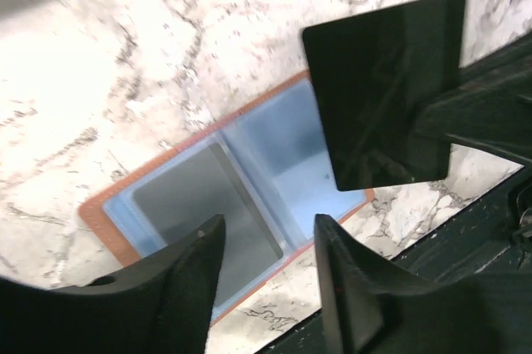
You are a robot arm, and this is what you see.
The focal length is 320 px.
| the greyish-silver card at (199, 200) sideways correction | Left by 4.2cm |
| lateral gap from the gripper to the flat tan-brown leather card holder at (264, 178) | Left by 0.5cm |
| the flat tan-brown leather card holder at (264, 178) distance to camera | 20.0cm |
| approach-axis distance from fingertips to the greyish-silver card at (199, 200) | 2.9cm |
